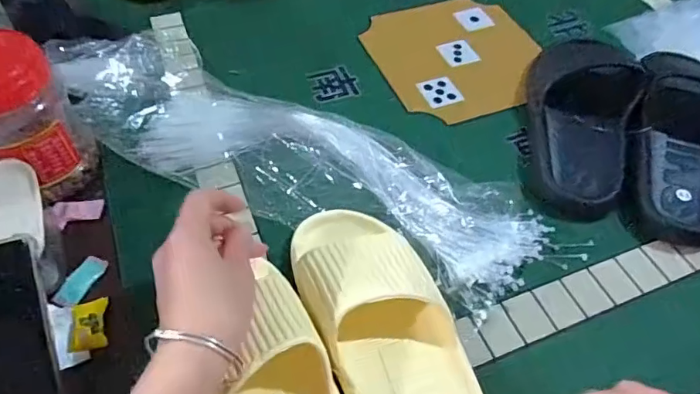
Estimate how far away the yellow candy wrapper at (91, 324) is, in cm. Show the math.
Edge pixels: (89, 301), (89, 350)
True span ≈ 3.9 cm
Span in the image = 350 − 301 = 49 px
Focal length ≈ 490 px
Distance from the camera = focal length × true span / span in the image = 490 × 3.9 / 49 = 39.0 cm
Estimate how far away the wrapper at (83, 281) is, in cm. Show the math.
Edge pixels: (100, 258), (59, 306)
True span ≈ 5.4 cm
Span in the image = √((100 − 59)² + (306 − 258)²) = 63 px
Distance from the camera = focal length × true span / span in the image = 490 × 5.4 / 63 = 42.0 cm
